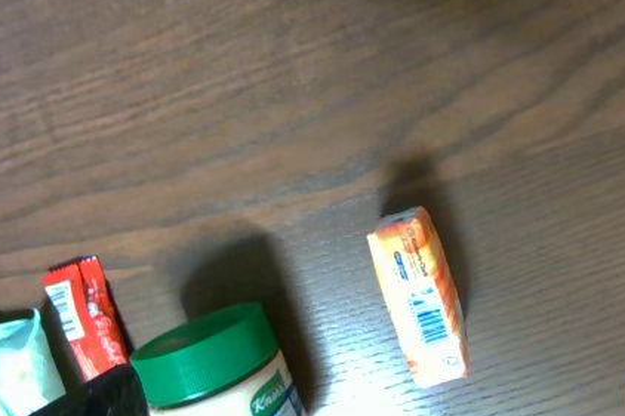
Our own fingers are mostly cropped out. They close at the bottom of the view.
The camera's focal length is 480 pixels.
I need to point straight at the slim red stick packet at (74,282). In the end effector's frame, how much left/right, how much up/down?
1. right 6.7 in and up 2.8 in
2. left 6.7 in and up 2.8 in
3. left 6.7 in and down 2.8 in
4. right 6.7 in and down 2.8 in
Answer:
3
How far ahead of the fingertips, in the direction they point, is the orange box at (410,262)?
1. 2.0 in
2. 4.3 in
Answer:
2
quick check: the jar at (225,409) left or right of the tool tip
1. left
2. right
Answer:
1
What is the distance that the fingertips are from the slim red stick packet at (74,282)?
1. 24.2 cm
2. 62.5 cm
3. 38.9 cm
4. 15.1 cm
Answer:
1
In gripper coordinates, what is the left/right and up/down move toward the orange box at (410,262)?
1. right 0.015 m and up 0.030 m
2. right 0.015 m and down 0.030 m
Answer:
2
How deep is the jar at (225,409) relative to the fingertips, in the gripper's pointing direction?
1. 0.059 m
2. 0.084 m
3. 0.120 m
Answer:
2
